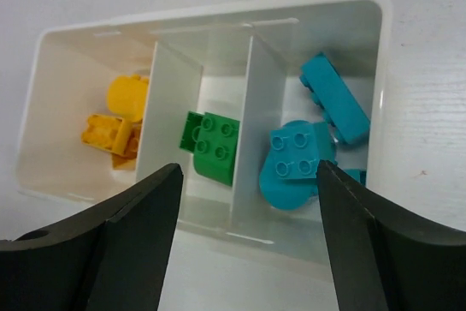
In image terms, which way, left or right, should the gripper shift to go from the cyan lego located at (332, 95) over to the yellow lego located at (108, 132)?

left

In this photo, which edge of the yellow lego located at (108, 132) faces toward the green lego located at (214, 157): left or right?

right

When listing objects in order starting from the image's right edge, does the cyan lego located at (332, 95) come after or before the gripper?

before

